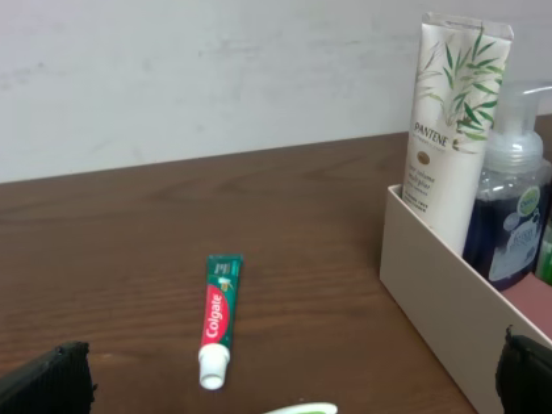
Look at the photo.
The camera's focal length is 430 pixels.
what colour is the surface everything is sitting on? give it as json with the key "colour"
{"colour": "brown"}

i need the depth for the point at [440, 302]
[millimeters] Digits only.
275

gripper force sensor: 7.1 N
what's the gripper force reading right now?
7.1 N

Farther one, the point at [57, 113] or the point at [538, 376]?
point at [57, 113]

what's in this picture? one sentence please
a wooden surface with a small tube lying on it, a light-coloured box of toiletries on the right, a pale wall behind, and dark gripper tips at the bottom edges.

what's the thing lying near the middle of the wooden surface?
a small tube of colgate toothpaste

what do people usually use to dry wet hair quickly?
a hair dryer

